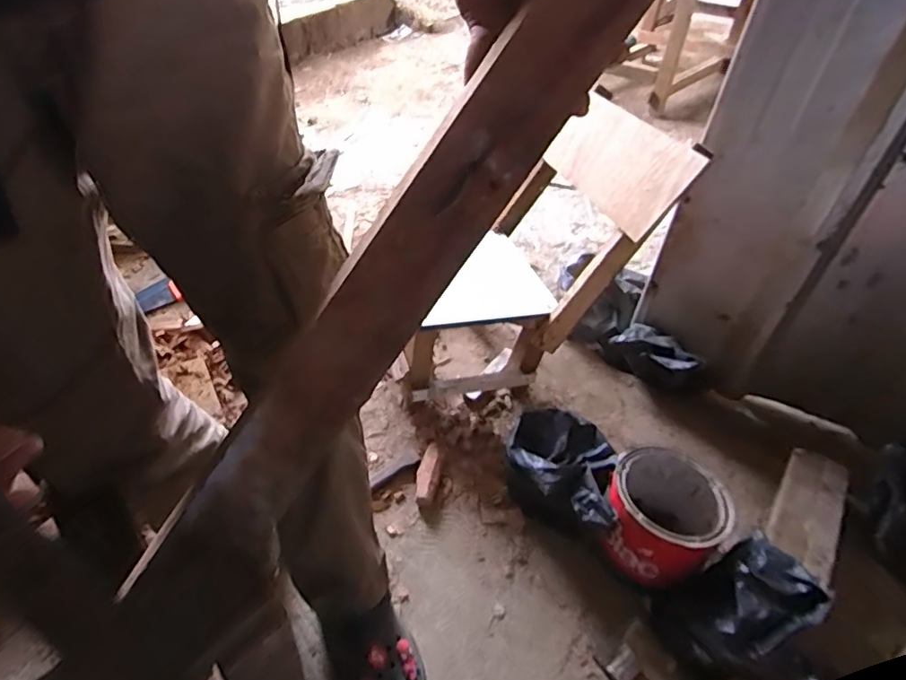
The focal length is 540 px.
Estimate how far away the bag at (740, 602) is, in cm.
72.4
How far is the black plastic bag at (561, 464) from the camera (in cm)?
87.7
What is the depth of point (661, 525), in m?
0.741
